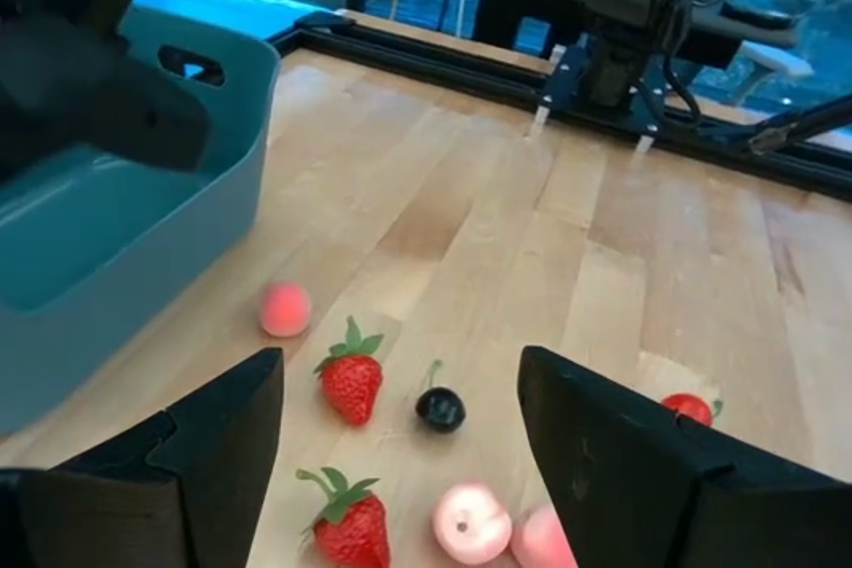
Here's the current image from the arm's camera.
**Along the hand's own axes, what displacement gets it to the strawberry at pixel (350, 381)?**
Left 0.5 inches; down 3.2 inches; forward 5.4 inches.

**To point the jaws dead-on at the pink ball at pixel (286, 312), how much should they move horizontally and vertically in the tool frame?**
Left 2.0 inches; down 2.5 inches.

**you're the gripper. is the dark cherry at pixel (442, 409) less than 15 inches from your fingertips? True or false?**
True.

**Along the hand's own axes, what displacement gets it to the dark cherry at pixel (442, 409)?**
Right 1.3 inches; down 3.7 inches; forward 5.1 inches.

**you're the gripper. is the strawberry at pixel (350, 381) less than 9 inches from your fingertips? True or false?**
True.

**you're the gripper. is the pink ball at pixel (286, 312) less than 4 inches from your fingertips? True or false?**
False.

